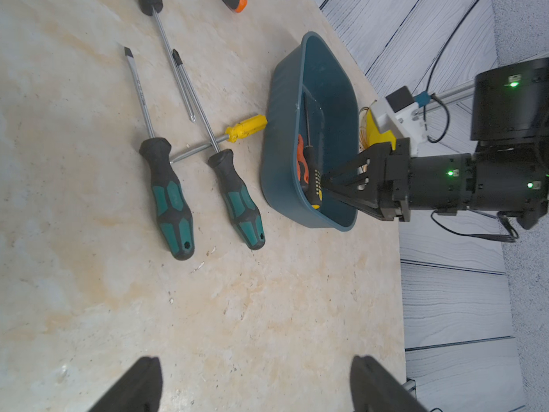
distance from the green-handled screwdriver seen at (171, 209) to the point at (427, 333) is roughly 77.0 centimetres
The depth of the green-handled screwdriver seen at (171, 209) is 21.1 centimetres.
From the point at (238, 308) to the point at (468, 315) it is 67.0 centimetres.
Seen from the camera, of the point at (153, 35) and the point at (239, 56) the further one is the point at (239, 56).
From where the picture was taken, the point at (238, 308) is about 28.6 centimetres away.
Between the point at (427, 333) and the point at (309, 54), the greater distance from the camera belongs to the point at (427, 333).
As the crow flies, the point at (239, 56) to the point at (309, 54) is 11.4 centimetres.
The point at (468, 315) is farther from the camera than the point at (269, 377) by 38.3 centimetres.
